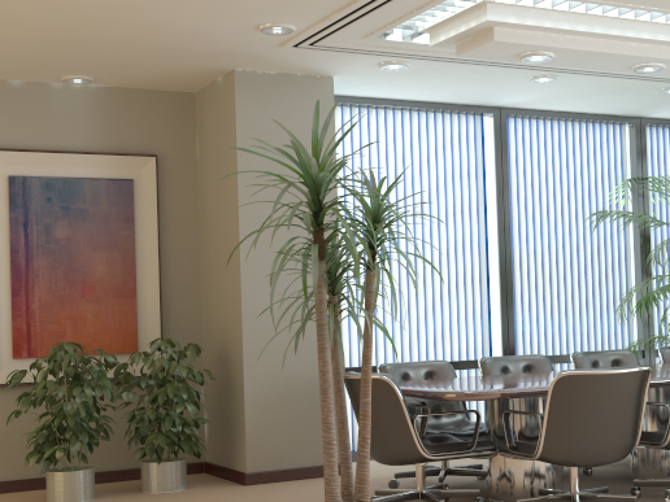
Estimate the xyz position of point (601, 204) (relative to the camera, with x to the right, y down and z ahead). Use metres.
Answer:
(2.56, -0.45, 10.81)

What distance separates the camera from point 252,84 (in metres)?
8.58

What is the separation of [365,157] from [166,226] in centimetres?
179

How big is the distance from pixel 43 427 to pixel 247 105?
2698 mm

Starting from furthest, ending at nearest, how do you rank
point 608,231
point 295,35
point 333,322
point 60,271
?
1. point 608,231
2. point 60,271
3. point 295,35
4. point 333,322

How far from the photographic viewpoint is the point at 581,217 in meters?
10.7

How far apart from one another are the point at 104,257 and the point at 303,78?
6.69 ft

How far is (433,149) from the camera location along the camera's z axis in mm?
10065

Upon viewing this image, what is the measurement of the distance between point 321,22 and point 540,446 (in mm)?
2971

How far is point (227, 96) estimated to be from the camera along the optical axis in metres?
8.67

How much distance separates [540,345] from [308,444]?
2.83 m

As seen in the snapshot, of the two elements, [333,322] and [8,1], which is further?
[8,1]

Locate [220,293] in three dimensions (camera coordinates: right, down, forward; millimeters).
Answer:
(-868, 330, 8857)

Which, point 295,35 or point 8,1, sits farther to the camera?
point 295,35

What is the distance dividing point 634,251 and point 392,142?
2.76 meters

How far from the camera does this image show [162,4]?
682cm

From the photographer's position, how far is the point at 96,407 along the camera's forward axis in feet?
26.8

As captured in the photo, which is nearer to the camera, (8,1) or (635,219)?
(8,1)

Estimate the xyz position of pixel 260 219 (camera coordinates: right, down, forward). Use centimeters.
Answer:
(-54, -23, 853)

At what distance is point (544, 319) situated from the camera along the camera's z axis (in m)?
10.5

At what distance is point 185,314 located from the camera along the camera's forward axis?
9.22 m

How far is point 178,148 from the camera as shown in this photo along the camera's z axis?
9290 millimetres

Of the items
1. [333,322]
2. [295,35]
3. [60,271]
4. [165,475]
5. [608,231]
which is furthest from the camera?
[608,231]
